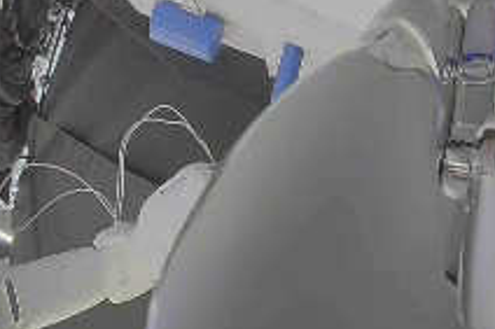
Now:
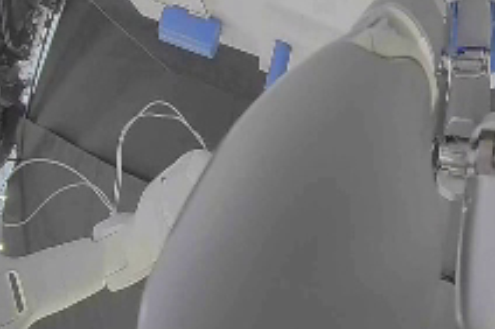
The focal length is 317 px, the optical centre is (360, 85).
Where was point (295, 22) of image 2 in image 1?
[308, 20]
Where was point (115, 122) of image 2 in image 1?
[123, 124]
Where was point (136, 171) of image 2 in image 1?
[145, 173]
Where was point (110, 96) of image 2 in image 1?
[122, 97]
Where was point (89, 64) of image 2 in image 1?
[101, 63]
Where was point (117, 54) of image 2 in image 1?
[130, 54]
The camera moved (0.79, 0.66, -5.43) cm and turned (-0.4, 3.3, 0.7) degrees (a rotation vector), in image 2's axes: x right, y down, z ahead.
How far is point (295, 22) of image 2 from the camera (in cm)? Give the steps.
Match in image 1: (308, 20)
Lens distortion: too large to triangulate
Depth by eye ~ 24.2 cm
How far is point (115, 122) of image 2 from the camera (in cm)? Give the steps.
Match in image 1: (123, 124)
Lens distortion: too large to triangulate
Depth by eye ~ 103.3 cm
